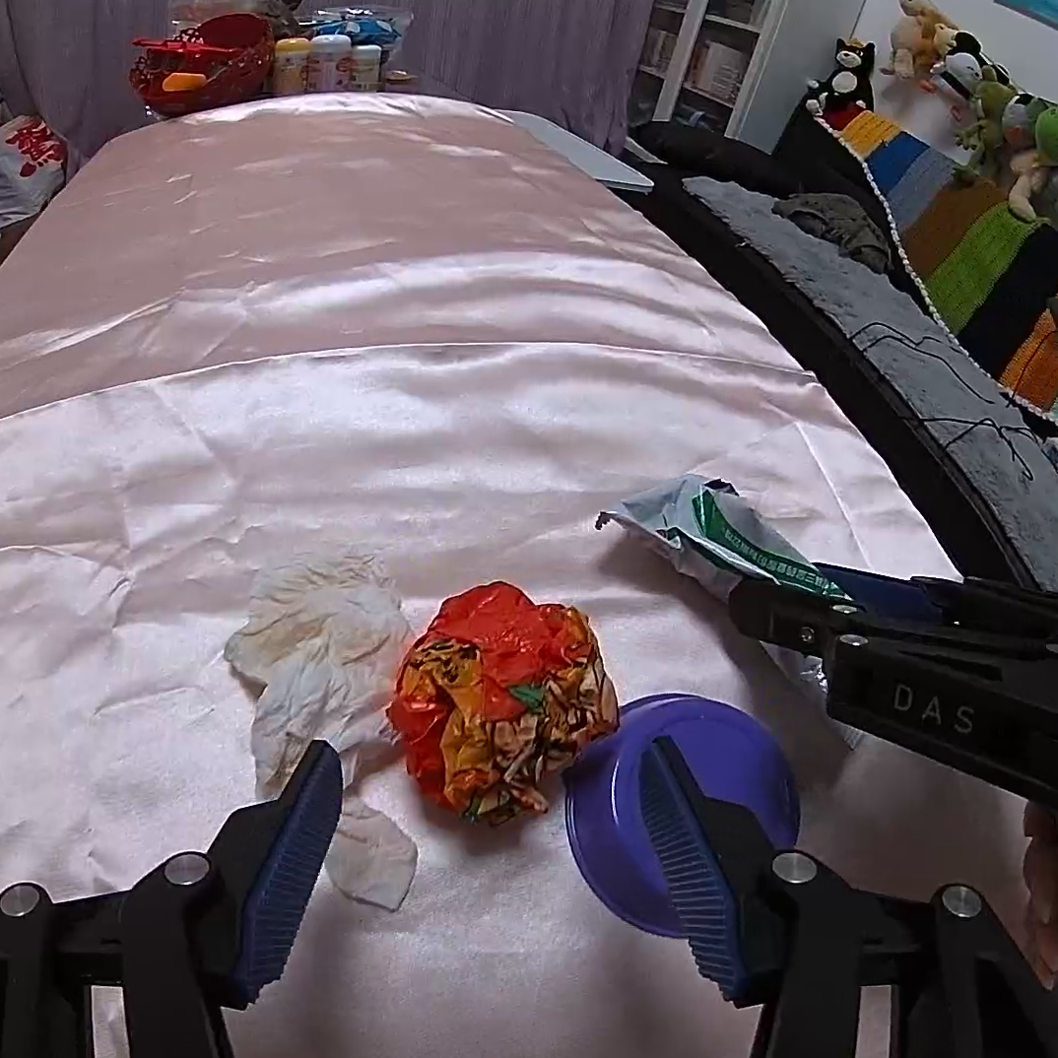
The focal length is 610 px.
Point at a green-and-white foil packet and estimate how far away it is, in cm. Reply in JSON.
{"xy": [702, 534], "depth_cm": 19.6}
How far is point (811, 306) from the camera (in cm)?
91.6
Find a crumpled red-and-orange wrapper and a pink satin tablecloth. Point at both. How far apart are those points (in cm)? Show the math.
Crumpled red-and-orange wrapper: at (504, 702), depth ≈ 13.0 cm
Pink satin tablecloth: at (348, 406), depth ≈ 23.6 cm
Gap in the image plane ≈ 11.9 cm
Depth gap = 23.6 - 13.0 = 10.6 cm
Distance = √(gap in the image plane² + depth gap²) = √(11.9² + 10.6²) = 15.9 cm
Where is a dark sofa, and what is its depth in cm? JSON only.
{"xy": [889, 289], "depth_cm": 102.9}
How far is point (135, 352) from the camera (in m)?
0.24
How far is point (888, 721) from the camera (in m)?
0.11
